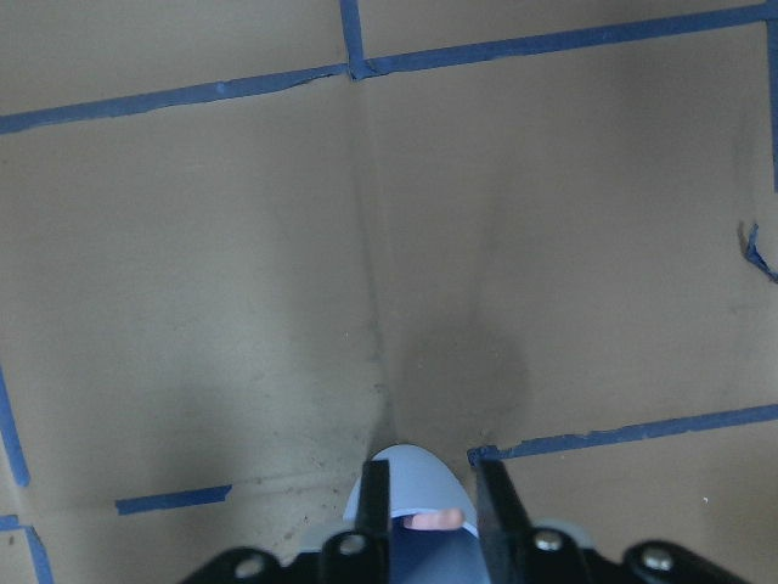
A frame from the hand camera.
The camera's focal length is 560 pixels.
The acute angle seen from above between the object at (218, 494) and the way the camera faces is 82°.
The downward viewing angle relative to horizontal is 83°.
